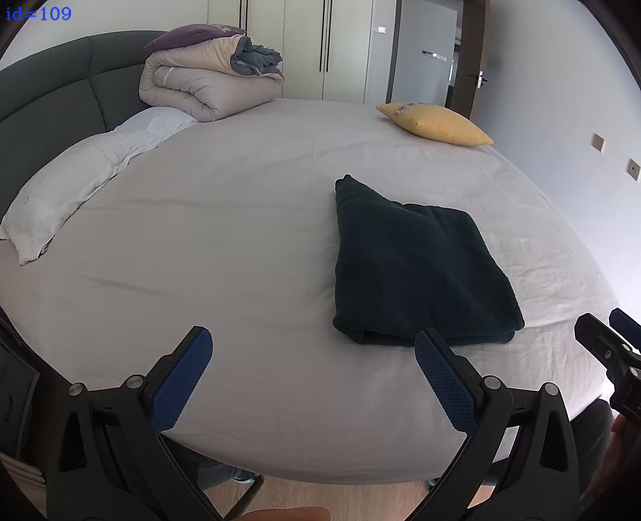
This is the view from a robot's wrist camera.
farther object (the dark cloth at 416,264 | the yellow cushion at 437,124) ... the yellow cushion
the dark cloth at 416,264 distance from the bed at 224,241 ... 27 cm
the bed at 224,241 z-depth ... 36 cm
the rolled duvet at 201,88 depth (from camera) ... 85 cm
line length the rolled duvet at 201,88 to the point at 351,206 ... 103 cm
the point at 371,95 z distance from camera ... 215 cm
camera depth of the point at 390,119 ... 106 cm
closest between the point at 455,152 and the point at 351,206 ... the point at 351,206
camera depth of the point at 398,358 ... 24 cm
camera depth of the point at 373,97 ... 219 cm
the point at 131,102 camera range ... 87 cm
